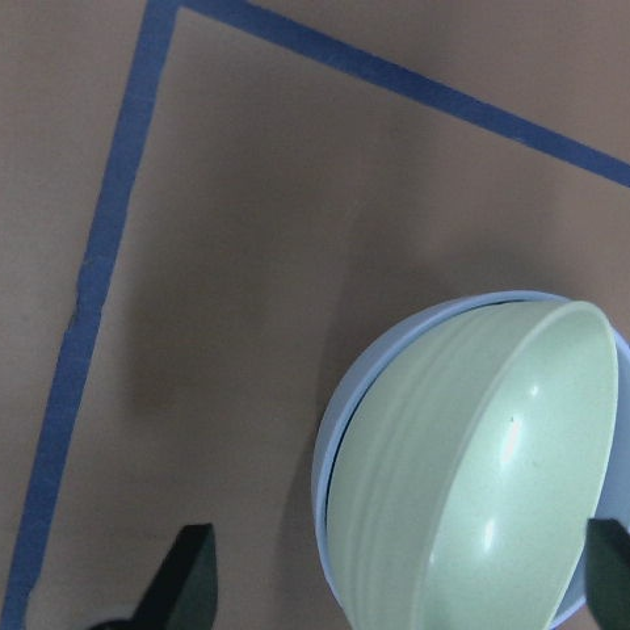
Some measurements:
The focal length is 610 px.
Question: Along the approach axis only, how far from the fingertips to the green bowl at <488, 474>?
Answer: Roughly 9.2 cm ahead of the tips.

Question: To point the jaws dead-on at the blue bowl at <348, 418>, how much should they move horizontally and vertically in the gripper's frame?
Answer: Slide 1.3 cm left and 2.3 cm up.

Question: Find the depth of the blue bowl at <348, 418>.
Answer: It's roughly 18.8 cm from the lens.

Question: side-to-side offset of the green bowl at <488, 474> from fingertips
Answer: Maybe 4.5 cm right.

